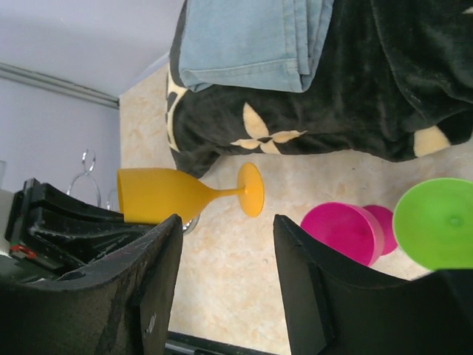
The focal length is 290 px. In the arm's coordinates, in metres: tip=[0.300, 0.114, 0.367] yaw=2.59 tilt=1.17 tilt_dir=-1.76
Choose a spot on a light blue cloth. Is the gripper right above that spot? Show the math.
Light blue cloth: at (247, 44)
Going straight down, the gripper lands at: (354, 224)
Gap right in the image ≈ -0.078 m
Gap up in the image ≈ 0.197 m
Image right, in the arm's axes = (cos(yaw), sin(yaw)) = (cos(2.59), sin(2.59)) = (-0.852, 0.524)
Image up, in the arm's axes = (-sin(yaw), cos(yaw)) = (-0.524, -0.852)
Move = gap right × image right + gap up × image up = -0.078 × (-0.852, 0.524) + 0.197 × (-0.524, -0.852) = (-0.037, -0.209) m
New position = tip + move = (0.300, 0.114) + (-0.037, -0.209) = (0.263, -0.095) m
Length of the move = √((-0.037)² + (-0.209)²) = 0.212 m
Lined up (within 0.02 m)? 0.212 ≥ 0.02, so no
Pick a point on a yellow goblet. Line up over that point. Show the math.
Yellow goblet: at (153, 194)
Going straight down, the gripper lands at: (354, 224)
Gap right in the image ≈ -0.162 m
Gap up in the image ≈ 0.031 m
Image right, in the arm's axes = (cos(yaw), sin(yaw)) = (cos(2.59), sin(2.59)) = (-0.852, 0.524)
Image up, in the arm's axes = (-sin(yaw), cos(yaw)) = (-0.524, -0.852)
Move = gap right × image right + gap up × image up = -0.162 × (-0.852, 0.524) + 0.031 × (-0.524, -0.852) = (0.122, -0.111) m
New position = tip + move = (0.300, 0.114) + (0.122, -0.111) = (0.422, 0.003) m
Length of the move = √(0.122² + (-0.111)²) = 0.165 m
Lined up before the move (within 0.02 m)? 0.165 ≥ 0.02, so no
